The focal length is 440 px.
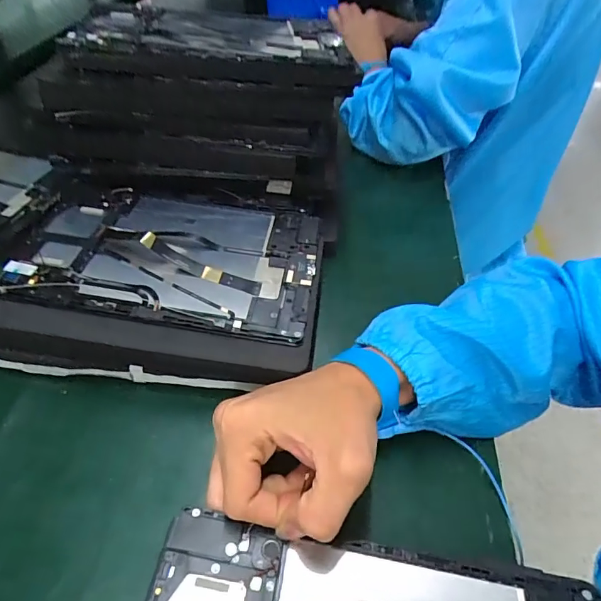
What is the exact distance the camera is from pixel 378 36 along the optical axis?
766mm

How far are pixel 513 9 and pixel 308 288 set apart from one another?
1.346ft

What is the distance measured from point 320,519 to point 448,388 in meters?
0.12

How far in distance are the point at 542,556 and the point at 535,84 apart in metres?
0.97

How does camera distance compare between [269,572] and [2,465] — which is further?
[2,465]

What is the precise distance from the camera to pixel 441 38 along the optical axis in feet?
1.70

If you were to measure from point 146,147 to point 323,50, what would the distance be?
0.599 feet

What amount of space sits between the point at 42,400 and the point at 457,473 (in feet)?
1.00

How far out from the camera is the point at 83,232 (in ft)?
1.23

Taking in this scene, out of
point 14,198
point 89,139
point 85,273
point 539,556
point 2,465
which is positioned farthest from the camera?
point 539,556

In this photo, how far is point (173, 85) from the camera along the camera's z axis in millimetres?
367

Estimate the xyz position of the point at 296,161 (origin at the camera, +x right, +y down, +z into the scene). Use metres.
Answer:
(-0.004, -0.126, 0.403)

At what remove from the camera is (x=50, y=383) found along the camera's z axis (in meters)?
0.34

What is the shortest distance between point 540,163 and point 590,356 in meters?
0.49

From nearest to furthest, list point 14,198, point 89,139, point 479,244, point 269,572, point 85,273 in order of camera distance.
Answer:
point 269,572
point 85,273
point 89,139
point 14,198
point 479,244

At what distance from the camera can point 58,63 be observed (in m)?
0.35

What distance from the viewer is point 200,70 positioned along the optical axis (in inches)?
14.27

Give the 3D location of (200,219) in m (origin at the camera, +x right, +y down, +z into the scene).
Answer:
(-0.093, -0.076, 0.409)

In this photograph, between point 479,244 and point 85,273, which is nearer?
point 85,273

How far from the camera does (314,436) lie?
24.5 centimetres

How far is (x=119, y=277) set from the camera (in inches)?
13.53

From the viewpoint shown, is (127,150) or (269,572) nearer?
(269,572)

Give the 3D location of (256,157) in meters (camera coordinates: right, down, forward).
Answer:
(-0.040, -0.129, 0.399)
